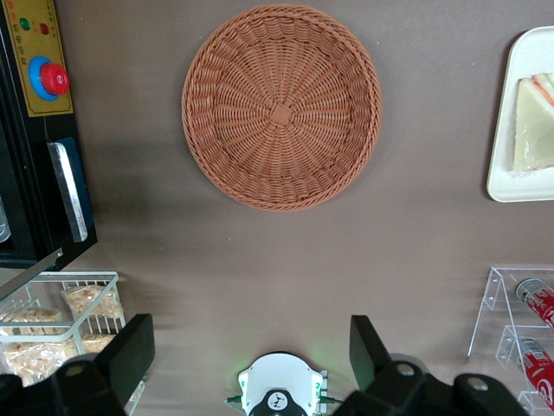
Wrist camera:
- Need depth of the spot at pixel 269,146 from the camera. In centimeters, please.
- 55.0 centimeters
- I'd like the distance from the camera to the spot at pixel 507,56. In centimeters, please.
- 49.9 centimeters
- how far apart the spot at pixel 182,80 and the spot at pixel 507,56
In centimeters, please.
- 49.6 centimeters
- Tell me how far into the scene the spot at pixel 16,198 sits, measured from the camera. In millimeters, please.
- 458 millimeters
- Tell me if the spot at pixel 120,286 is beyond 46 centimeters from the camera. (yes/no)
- Yes
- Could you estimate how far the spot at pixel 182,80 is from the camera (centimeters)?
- 52.8 centimeters
